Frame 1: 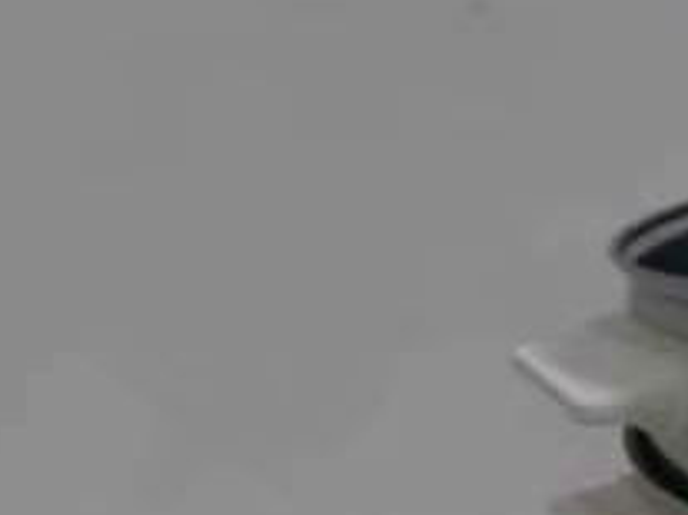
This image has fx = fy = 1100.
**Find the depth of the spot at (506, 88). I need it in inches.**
26.1 in

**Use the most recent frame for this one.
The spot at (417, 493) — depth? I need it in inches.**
26.9 in

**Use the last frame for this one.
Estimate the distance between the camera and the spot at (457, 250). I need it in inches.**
26.3 in

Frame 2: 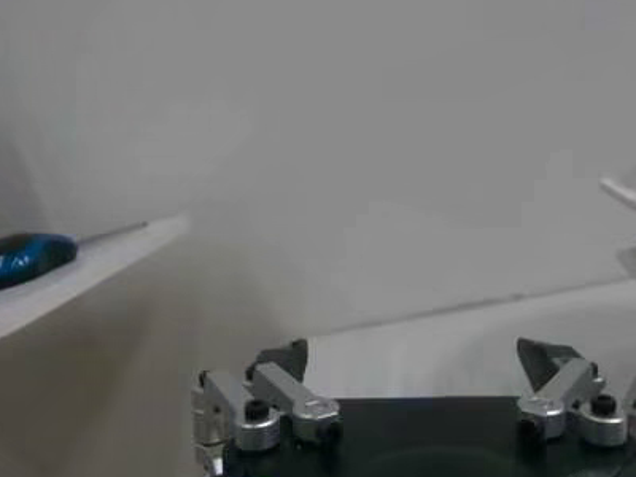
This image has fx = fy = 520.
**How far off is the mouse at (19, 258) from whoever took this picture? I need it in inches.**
18.1 in

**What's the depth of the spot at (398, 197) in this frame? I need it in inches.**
25.9 in

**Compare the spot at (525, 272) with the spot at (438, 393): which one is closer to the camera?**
The spot at (438, 393)

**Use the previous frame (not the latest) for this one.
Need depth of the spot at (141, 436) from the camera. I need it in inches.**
25.7 in

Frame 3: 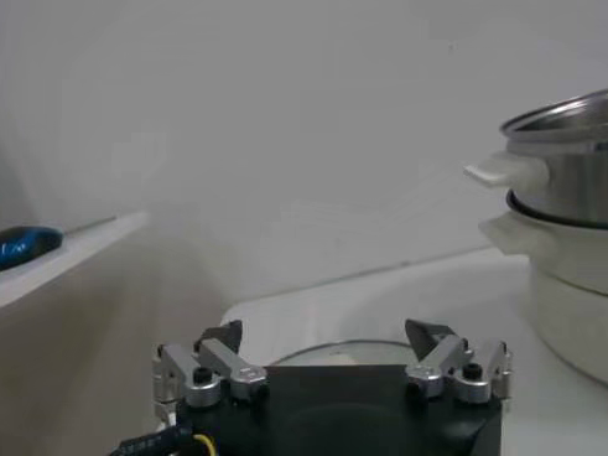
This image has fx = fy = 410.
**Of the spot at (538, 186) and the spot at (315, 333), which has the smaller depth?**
The spot at (538, 186)

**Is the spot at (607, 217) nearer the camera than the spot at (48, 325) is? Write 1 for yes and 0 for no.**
1

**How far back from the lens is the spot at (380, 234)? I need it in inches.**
26.7 in

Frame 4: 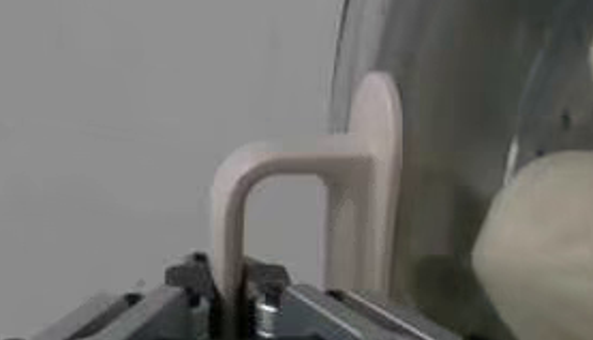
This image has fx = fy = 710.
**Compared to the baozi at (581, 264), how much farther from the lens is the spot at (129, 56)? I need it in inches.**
8.8 in

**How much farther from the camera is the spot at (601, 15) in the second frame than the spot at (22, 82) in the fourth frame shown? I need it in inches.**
3.9 in

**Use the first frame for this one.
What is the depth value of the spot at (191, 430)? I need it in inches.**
25.8 in

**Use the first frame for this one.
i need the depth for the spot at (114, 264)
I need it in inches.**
25.1 in

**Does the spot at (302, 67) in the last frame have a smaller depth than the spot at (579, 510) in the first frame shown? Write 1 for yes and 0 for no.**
0

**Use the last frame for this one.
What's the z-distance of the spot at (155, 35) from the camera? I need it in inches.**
18.3 in

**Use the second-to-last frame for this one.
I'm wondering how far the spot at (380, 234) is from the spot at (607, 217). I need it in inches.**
16.0 in

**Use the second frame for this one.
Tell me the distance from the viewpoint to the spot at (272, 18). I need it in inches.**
25.0 in

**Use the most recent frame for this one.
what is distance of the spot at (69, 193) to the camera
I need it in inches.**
18.6 in

